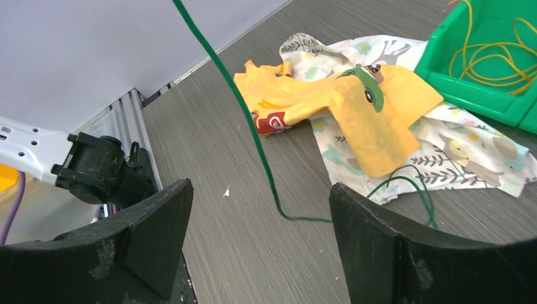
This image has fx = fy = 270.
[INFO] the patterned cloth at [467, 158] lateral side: Right.
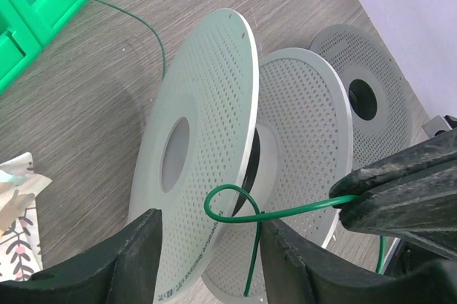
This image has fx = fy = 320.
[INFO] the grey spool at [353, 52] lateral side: Right.
